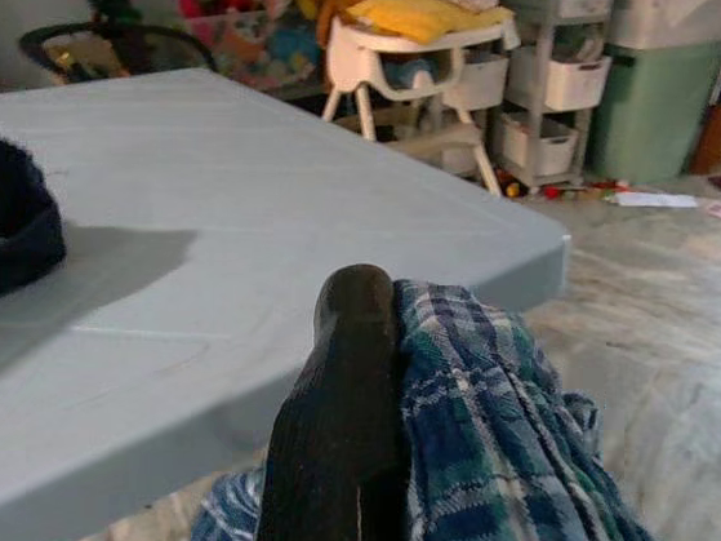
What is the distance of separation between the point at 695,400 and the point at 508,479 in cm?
130.8

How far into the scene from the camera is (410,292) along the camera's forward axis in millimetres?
88

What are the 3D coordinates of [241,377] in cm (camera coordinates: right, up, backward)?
(-5.7, -5.1, -25.1)

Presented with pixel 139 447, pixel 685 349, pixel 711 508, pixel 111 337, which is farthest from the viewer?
pixel 685 349

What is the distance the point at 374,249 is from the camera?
34.4 centimetres

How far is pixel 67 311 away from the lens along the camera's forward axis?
0.988 feet

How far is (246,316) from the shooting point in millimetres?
289

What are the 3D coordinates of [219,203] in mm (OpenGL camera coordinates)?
(-114, 54, -422)

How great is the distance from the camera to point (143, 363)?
26.2 centimetres

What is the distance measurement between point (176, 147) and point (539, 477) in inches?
21.82

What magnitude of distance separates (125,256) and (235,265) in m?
0.081

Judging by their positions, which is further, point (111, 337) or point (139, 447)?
point (111, 337)

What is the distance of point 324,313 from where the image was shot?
87 mm

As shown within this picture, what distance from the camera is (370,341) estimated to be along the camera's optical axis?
77 millimetres

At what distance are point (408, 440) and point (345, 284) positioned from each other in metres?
0.032

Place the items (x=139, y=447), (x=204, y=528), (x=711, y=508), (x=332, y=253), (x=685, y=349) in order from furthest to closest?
(x=685, y=349) → (x=711, y=508) → (x=332, y=253) → (x=139, y=447) → (x=204, y=528)

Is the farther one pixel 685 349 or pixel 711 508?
pixel 685 349

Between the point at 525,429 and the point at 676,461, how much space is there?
1.168 m

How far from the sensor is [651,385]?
116.7 centimetres

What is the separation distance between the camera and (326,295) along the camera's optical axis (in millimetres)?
90

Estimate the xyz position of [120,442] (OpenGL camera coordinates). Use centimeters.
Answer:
(-10.3, -7.4, -22.4)

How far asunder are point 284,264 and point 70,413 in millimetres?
146
